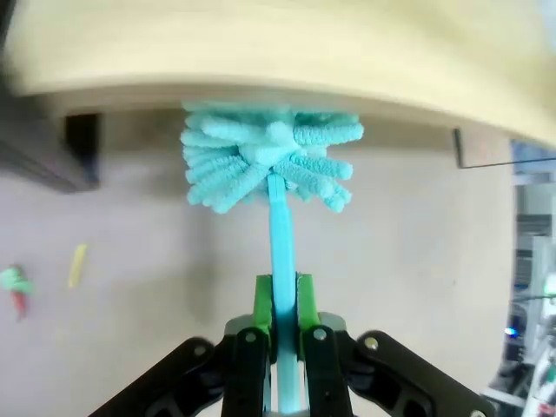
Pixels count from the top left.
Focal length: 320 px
**Quick one: depth of pixel x=414, y=301?**
The photo places pixel x=414, y=301 at a depth of 316 mm.

**Check which of pixel x=405, y=70 and pixel x=261, y=332 is farther from the camera.**
When pixel x=405, y=70 and pixel x=261, y=332 are compared by camera distance, the farther is pixel x=261, y=332.

**So how far away from us is pixel x=464, y=83 in this picture?**
The depth of pixel x=464, y=83 is 87 mm.

**how much further is pixel x=143, y=112 than pixel x=259, y=387 from the cam**
Measured from the camera, pixel x=143, y=112 sits behind pixel x=259, y=387 by 109 mm.

**Please report the distance between the lens and pixel x=296, y=91.**
Seen from the camera, pixel x=296, y=91 lies at a depth of 65 mm.

**how far pixel x=296, y=91 from pixel x=143, y=112**
Pixel x=296, y=91 and pixel x=143, y=112 are 162 mm apart.

